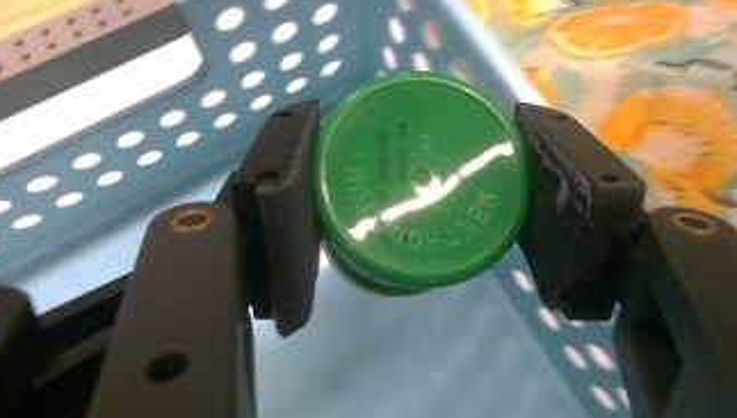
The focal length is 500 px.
> In this picture, how far from the camera is pixel (x=706, y=37)?
(A) 54 mm (B) 31 mm (C) 95 mm (D) 166 mm
(D) 166 mm
> Could you estimate how far pixel (x=535, y=131) is from the camera?
(A) 176 mm (B) 22 mm (C) 88 mm (D) 44 mm
(C) 88 mm
> Could you estimate how far pixel (x=594, y=252) is from the camera?
(A) 72 mm (B) 145 mm (C) 36 mm (D) 18 mm
(A) 72 mm
> Depth estimate for pixel (x=306, y=12), please.
(A) 154 mm (B) 224 mm (C) 325 mm (D) 106 mm
(A) 154 mm
> Tell me if pixel (x=669, y=284) is nearer to the camera than 40 mm.
(A) No (B) Yes
(A) No
